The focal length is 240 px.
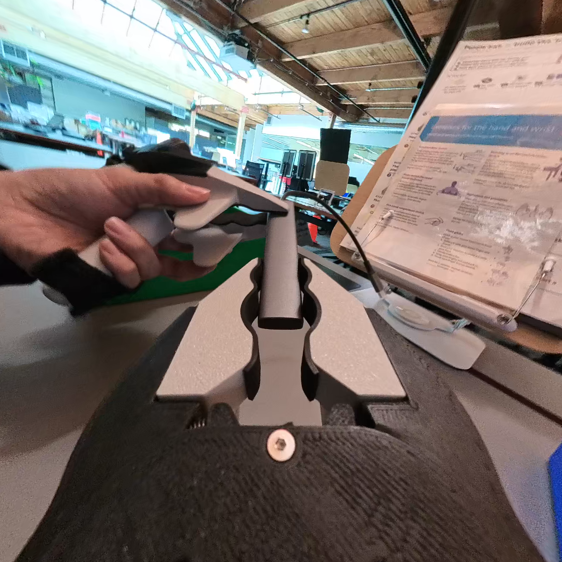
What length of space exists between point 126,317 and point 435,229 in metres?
0.432

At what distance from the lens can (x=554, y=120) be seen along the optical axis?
0.313 m

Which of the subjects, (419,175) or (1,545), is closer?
(1,545)

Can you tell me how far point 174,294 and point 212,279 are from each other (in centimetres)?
6.1

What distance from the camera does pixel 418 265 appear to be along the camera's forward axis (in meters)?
0.336

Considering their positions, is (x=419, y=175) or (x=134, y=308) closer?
(x=134, y=308)

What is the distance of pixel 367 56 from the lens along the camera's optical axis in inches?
191.61

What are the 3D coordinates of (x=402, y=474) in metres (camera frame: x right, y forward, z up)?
(0.023, 0.046, -0.037)

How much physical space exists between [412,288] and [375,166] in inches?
9.42

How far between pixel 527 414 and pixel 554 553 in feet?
0.555

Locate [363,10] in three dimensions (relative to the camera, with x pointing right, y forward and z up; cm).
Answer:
(129.0, 366.4, 421.0)

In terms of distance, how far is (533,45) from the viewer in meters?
0.372

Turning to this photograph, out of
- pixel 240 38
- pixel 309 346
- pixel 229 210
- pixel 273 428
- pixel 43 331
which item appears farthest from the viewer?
pixel 240 38

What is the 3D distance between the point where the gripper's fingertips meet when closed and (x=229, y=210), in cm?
43.9

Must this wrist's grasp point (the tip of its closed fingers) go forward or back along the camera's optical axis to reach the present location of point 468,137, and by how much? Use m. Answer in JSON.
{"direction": "forward", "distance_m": 0.208}

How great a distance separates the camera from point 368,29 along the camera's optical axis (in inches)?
155.90

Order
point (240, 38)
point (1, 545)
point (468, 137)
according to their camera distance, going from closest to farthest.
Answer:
point (1, 545) < point (468, 137) < point (240, 38)

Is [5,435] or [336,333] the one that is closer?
[336,333]

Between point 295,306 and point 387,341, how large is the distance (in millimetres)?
43

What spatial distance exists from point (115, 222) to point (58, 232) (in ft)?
0.132

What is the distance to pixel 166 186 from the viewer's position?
16.1 centimetres

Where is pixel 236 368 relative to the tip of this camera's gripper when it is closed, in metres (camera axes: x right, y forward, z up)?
(-0.013, -0.083, -0.040)

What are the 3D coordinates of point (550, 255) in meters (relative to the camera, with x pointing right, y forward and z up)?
(0.316, 0.276, 0.029)

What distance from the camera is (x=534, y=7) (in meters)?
2.262

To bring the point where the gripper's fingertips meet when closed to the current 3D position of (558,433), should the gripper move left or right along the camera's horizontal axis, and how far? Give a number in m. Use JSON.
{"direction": "right", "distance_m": 0.317}

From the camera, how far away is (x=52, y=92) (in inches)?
182.69

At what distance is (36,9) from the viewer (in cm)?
390.8
